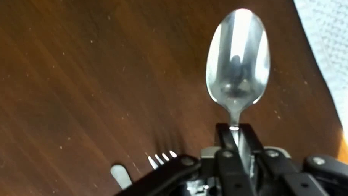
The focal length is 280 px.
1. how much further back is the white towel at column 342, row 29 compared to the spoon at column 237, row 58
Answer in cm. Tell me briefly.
Something like 4.0 cm.
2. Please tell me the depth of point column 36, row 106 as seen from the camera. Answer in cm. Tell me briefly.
The camera is 23.5 cm from point column 36, row 106.
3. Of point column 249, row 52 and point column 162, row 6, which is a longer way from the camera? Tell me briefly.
Point column 162, row 6 lies farther out.
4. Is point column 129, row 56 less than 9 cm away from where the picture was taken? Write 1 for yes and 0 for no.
0
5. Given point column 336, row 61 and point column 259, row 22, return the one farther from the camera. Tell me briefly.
The farther one is point column 336, row 61.
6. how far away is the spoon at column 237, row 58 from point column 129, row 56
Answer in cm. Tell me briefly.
roughly 9.4 cm
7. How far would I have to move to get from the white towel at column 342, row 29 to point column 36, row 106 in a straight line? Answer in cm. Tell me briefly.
That's roughly 24.0 cm.
